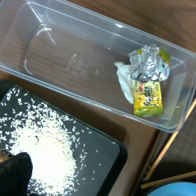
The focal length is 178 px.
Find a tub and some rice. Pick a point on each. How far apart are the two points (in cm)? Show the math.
Tub: pixel (22, 32), depth ≈ 32.1 cm
Rice: pixel (44, 147), depth ≈ 33.6 cm
Offset in the image plane ≈ 21.6 cm
Depth offset = 33.6 − 32.1 = 1.5 cm
Total distance = √(offset in the image plane² + depth offset²) = √(21.6² + 1.5²) = 21.7 cm
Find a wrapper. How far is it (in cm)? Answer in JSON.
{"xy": [148, 88], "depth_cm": 32.8}
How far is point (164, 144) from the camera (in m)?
0.35
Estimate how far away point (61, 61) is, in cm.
35.4
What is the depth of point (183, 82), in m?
0.31
